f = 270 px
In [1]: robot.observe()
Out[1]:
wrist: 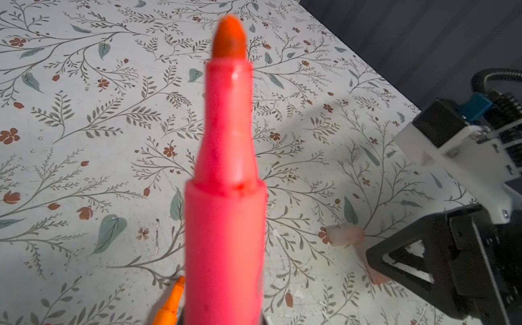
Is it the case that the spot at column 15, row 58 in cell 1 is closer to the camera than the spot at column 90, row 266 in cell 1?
nope

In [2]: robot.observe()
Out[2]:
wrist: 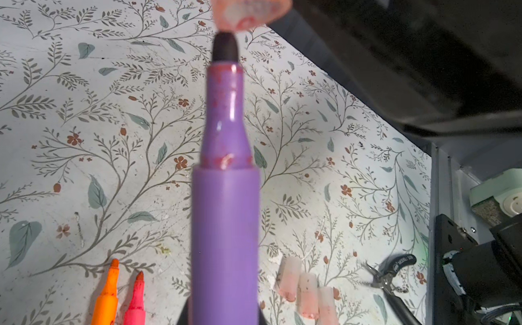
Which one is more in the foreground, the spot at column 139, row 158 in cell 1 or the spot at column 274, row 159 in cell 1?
the spot at column 139, row 158 in cell 1

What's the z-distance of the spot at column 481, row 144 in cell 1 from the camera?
228 millimetres

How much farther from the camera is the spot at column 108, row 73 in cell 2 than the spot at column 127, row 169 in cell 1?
58 millimetres

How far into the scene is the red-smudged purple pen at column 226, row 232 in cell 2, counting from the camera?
53 millimetres

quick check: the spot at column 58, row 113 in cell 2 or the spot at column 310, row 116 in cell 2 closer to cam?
the spot at column 58, row 113 in cell 2

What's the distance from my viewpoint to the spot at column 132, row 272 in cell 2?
207 millimetres

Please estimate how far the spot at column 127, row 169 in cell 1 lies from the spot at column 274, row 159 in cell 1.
164 millimetres

